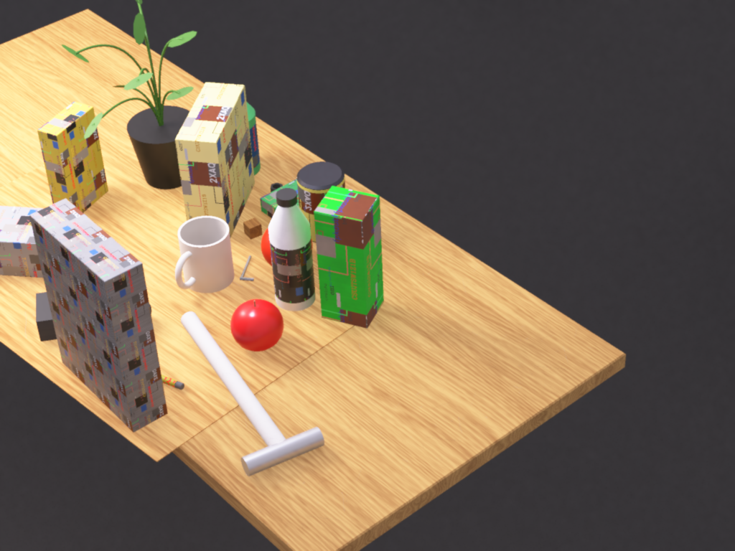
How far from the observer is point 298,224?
2.131m

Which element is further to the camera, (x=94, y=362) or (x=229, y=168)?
(x=229, y=168)

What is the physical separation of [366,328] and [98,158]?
1.854 feet

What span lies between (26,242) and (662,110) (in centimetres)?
243.5

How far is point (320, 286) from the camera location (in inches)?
85.13

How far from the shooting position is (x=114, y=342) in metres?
1.930

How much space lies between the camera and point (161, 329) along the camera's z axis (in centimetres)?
219.4

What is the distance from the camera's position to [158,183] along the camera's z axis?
246.5 cm

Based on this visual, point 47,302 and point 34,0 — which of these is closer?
point 47,302

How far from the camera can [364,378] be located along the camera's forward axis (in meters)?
2.098

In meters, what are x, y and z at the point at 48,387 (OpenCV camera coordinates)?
(-0.733, 0.258, 3.435)

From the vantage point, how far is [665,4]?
471.5 cm

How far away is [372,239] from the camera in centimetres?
211.1

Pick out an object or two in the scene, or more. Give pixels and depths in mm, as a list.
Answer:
- block [253,228]: 2349 mm

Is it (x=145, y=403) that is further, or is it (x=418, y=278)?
(x=418, y=278)

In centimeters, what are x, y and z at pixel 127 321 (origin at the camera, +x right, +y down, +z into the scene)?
(-30.8, 5.9, 192.0)

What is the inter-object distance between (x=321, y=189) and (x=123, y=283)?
479 mm

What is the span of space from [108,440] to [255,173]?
103.4cm
